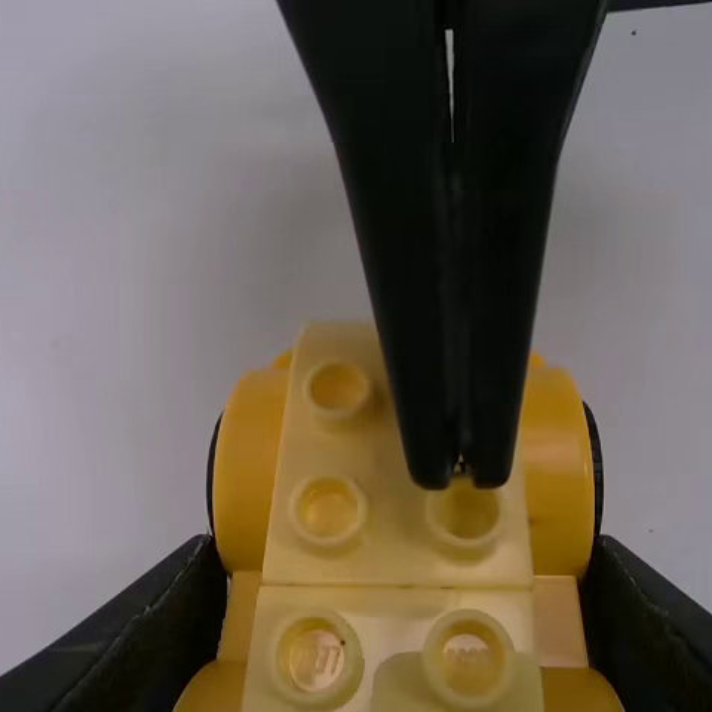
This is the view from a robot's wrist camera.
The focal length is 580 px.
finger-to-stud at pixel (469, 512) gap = 32 millimetres.
